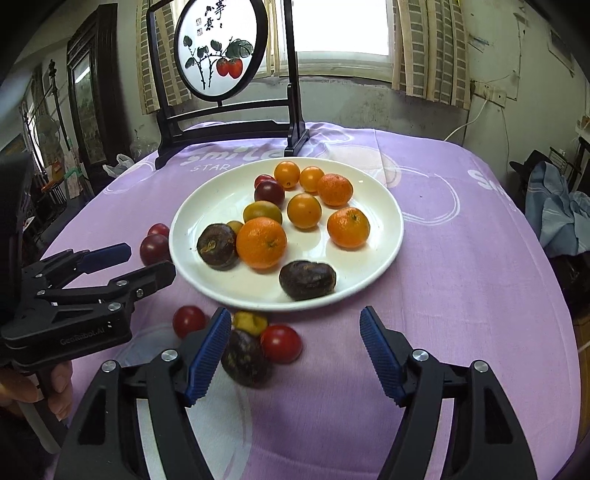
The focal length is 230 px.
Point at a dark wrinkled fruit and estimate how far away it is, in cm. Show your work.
Position in the image: (307, 279)
Edge pixels: (278, 280), (336, 280)
Span in pixels = 336 - 278 = 58 px
True span ~ 4.5 cm
Depth = focal length * true span / span in pixels = 230 * 4.5 / 58 = 17.8 cm
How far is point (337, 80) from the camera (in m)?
0.787
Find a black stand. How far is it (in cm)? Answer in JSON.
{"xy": [225, 110], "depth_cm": 40.7}
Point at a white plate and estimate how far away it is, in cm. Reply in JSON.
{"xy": [379, 229], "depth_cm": 23.6}
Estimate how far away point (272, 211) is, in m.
0.226
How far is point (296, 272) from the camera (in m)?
0.173
